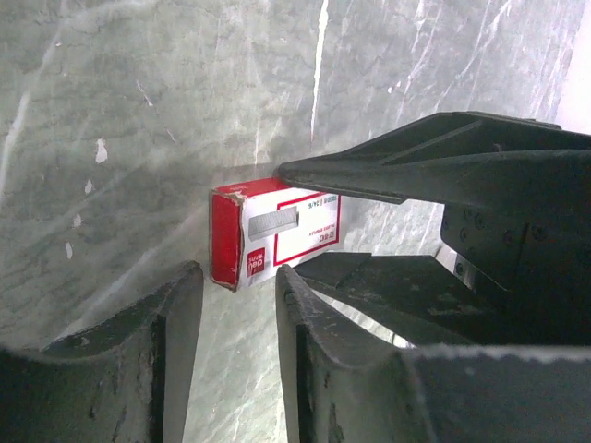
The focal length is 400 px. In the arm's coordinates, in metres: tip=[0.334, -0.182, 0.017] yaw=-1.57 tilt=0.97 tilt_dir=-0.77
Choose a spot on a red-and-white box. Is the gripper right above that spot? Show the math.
Red-and-white box: at (275, 221)
Where the gripper would land: (237, 270)
Offset right in the picture: about 0.019 m
Offset up in the picture: about 0.017 m
Picture right, in the arm's axes = (cos(yaw), sin(yaw)) = (cos(-1.57), sin(-1.57)) = (0.001, -1.000)
Picture up, in the arm's axes = (-sin(yaw), cos(yaw)) = (1.000, 0.001)
Move = offset right * picture right + offset up * picture up = 0.019 * (0.001, -1.000) + 0.017 * (1.000, 0.001) = (0.017, -0.019) m
Goal = tip + move = (0.334, -0.182) + (0.017, -0.019) = (0.351, -0.201) m
Length of the move = sqrt(0.017^2 + (-0.019)^2) = 0.025 m
Lined up (within 0.02 m)? 0.025 >= 0.02, so no
